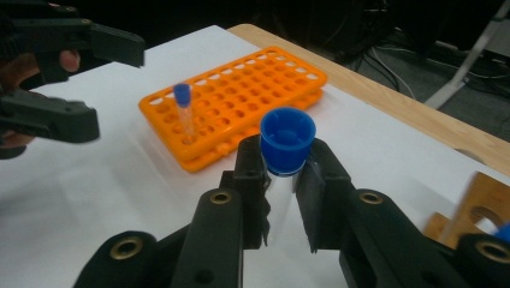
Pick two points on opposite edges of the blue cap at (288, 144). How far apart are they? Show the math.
Real size ~ 2.0 cm
Edges: (288, 107), (288, 175)
Size in the image = 175 - 107 = 68 px
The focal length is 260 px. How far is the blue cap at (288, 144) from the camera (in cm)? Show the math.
Depth = focal length * real size / size in the image = 260 * 2.0 / 68 = 7.6 cm
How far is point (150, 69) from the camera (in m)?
0.485
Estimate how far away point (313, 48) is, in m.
1.588
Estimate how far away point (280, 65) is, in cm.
39.9
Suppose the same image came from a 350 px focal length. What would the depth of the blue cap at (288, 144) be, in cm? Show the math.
Depth = focal length * real size / size in the image = 350 * 2.0 / 68 = 10.3 cm
